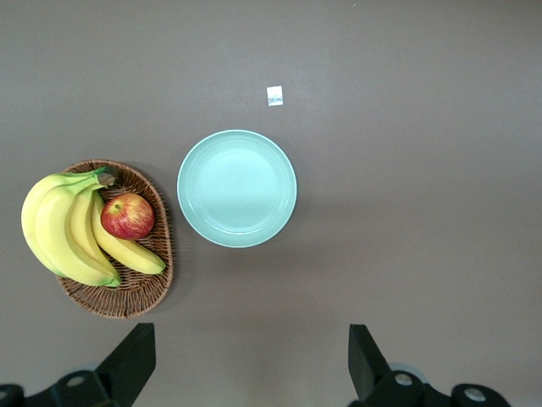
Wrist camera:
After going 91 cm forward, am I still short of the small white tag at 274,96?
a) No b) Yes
a
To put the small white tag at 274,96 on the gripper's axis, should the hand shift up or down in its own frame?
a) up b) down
a
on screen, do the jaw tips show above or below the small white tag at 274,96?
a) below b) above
a
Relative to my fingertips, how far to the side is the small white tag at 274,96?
right: 1.1 cm
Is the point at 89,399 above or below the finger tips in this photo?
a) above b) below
b
